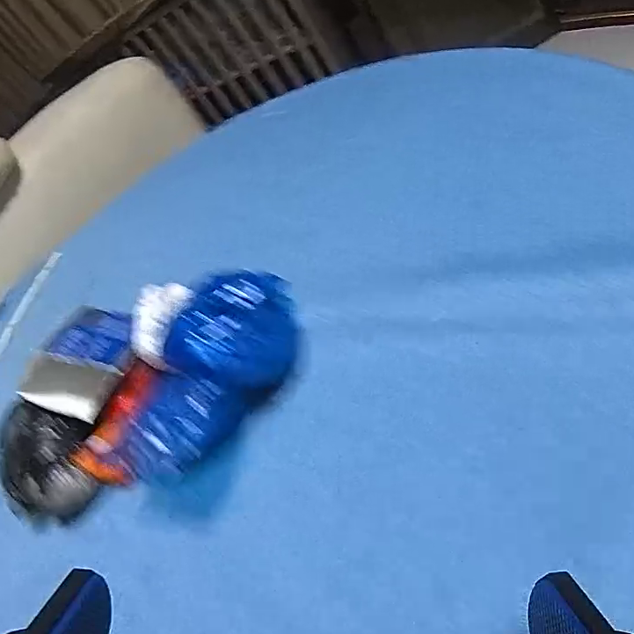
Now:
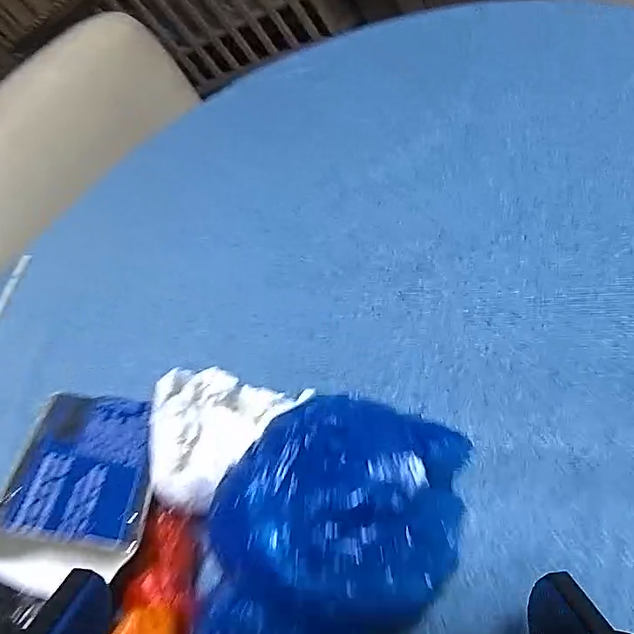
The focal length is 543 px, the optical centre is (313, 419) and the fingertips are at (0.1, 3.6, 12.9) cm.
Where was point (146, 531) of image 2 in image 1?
[128, 372]
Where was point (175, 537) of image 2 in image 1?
[145, 376]
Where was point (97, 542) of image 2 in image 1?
[101, 365]
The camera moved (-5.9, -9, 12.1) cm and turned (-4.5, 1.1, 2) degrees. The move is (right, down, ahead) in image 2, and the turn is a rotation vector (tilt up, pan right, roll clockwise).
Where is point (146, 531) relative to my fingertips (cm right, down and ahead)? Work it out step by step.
Same point in image 1: (128, 372)
Lens distortion: small
Corrected for the turn = (128, 372) rotated by (4.5, -1.1, -2) degrees = (112, 335)
Disparity in y = 335 - 531 = -196 px
Pixels from centre = 335 - 419 = -84 px
Depth = (focal length * move down - pixels from centre * move ahead) / disparity = (543 * (-9) - (-84) * 12.1) / (-196) = (-4887 - (-1016.4)) / (-196) = -3870.6 / (-196) = 19.7 cm
Right of the camera ~ -6.4 cm
Down from the camera ~ 4.3 cm
From the fingertips = (right, down, depth) - fingertips = (-6.4, 4.3, 19.7) - (0.1, 3.6, 12.9) = (-6.5, 0.7, 6.8) cm
Between the fingers? no
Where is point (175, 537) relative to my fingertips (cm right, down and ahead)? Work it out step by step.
Same point in image 1: (145, 376)
Lens distortion: small
Corrected for the turn = (145, 376) rotated by (4.5, -1.1, -2) degrees = (130, 339)
Disparity in y = 339 - 537 = -198 px
Pixels from centre = 339 - 419 = -80 px
Depth = (focal length * move down - pixels from centre * move ahead) / disparity = (543 * (-9) - (-80) * 12.1) / (-198) = (-4887 - (-968)) / (-198) = -3919 / (-198) = 19.8 cm
Right of the camera ~ -5.2 cm
Down from the camera ~ 4.5 cm
From the fingertips = (right, down, depth) - fingertips = (-5.2, 4.5, 19.8) - (0.1, 3.6, 12.9) = (-5.3, 0.9, 6.9) cm
Between the fingers? no
